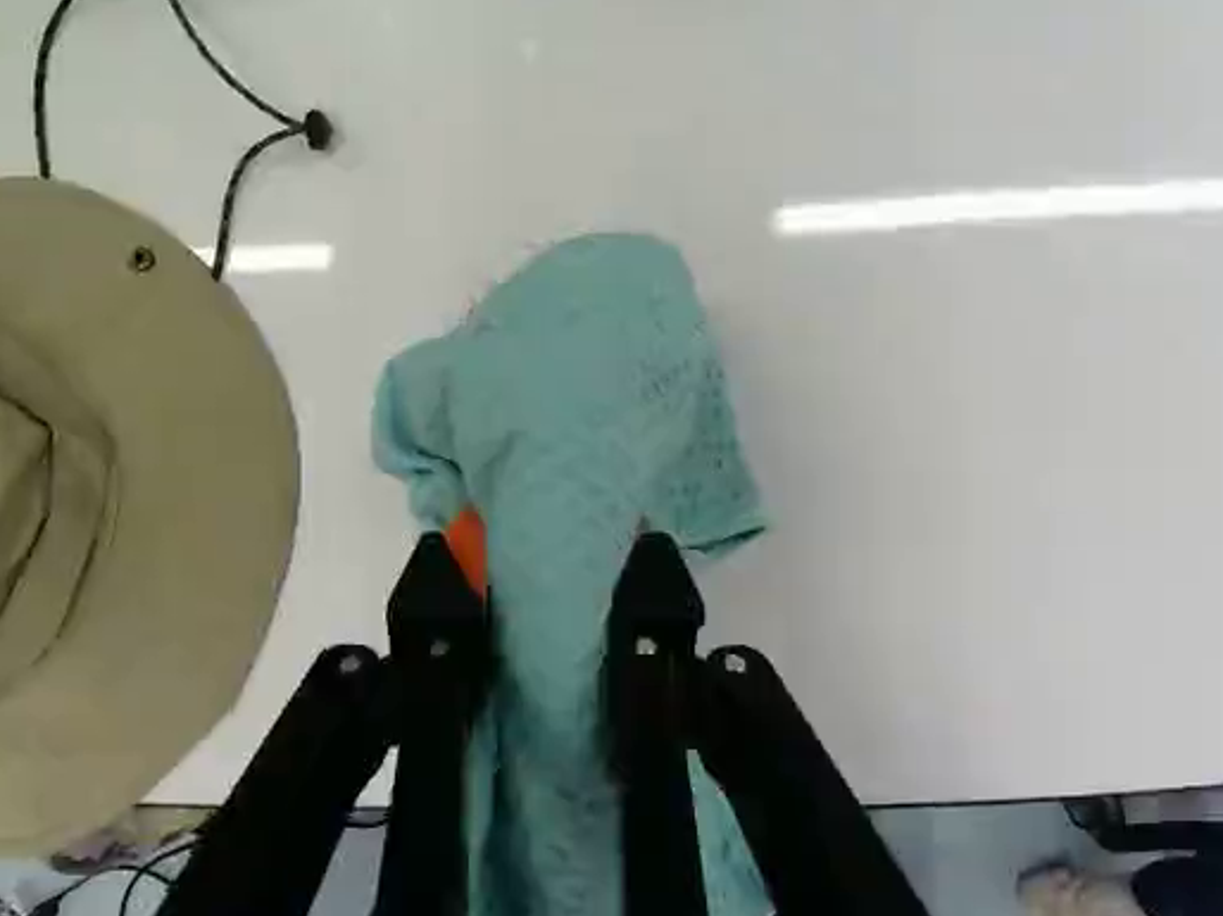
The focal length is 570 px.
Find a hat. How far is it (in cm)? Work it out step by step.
Pixel: (113, 469)
Edges: (27, 179), (27, 857)
Span in pixels = 857 - 179 = 678 px
Actual span ~ 32.9 cm
Depth = focal length * actual span / span in pixels = 570 * 32.9 / 678 = 27.7 cm
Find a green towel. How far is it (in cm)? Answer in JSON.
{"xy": [576, 386], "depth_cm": 12.7}
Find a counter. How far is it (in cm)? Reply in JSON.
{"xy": [991, 446], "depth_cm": 24.0}
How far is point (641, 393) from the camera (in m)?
0.133
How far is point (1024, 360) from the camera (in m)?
0.242
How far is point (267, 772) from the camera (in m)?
0.101
